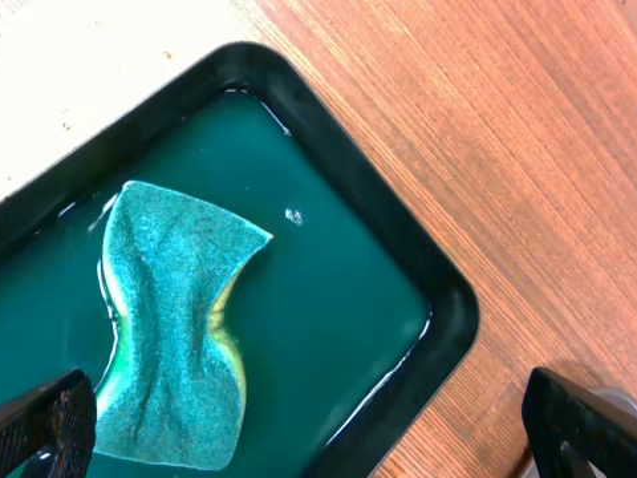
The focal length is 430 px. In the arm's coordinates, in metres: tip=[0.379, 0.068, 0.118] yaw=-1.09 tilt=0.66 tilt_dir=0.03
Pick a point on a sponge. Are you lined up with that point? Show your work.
Sponge: pixel (181, 244)
Spot straight below the gripper: (227, 339)
Error right in the picture ≈ -0.025 m
Error up in the picture ≈ 0.042 m
Picture right, in the arm's axes = (cos(yaw), sin(yaw)) = (cos(-1.09), sin(-1.09)) = (0.462, -0.887)
Picture up, in the arm's axes = (-sin(yaw), cos(yaw)) = (0.887, 0.462)
Move = error right × picture right + error up × picture up = -0.025 × (0.462, -0.887) + 0.042 × (0.887, 0.462) = (0.026, 0.042) m
Goal = tip + move = (0.379, 0.068) + (0.026, 0.042) = (0.405, 0.110) m
Distance to move = √(0.026² + 0.042²) = 0.049 m
Lined up (within 0.02 m)? 0.049 ≥ 0.02, so no
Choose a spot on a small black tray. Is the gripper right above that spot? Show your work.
Small black tray: pixel (243, 67)
Spot straight below the gripper: (227, 339)
Error right in the picture ≈ 0.000 m
Error up in the picture ≈ 0.132 m
Picture right, in the arm's axes = (cos(yaw), sin(yaw)) = (cos(-1.09), sin(-1.09)) = (0.462, -0.887)
Picture up, in the arm's axes = (-sin(yaw), cos(yaw)) = (0.887, 0.462)
Move = error right × picture right + error up × picture up = 0.000 × (0.462, -0.887) + 0.132 × (0.887, 0.462) = (0.117, 0.061) m
Goal = tip + move = (0.379, 0.068) + (0.117, 0.061) = (0.496, 0.129) m
Distance to move = √(0.117² + 0.061²) = 0.132 m
Lined up (within 0.02 m)? 0.132 ≥ 0.02, so no
